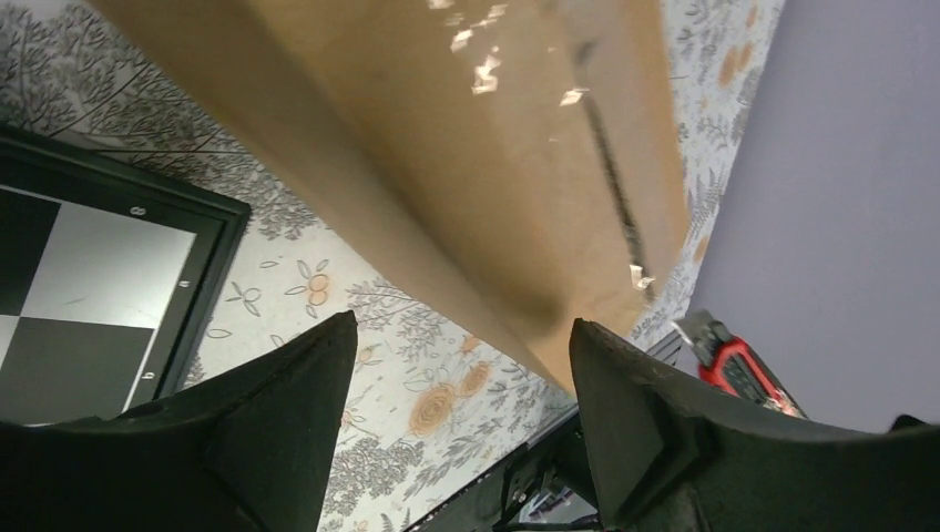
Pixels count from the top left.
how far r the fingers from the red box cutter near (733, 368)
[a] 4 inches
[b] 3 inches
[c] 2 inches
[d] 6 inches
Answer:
[d]
